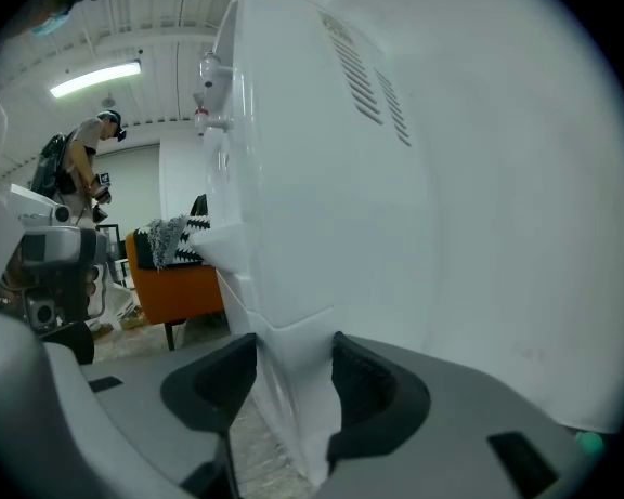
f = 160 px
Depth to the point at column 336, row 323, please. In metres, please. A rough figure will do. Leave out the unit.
0.10

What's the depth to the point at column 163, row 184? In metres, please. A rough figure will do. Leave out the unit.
2.07

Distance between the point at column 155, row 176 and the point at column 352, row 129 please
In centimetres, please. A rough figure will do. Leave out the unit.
368

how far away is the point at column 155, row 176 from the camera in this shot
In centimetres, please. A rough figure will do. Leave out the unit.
208

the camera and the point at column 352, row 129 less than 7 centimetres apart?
nope

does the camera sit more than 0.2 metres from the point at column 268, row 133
nope

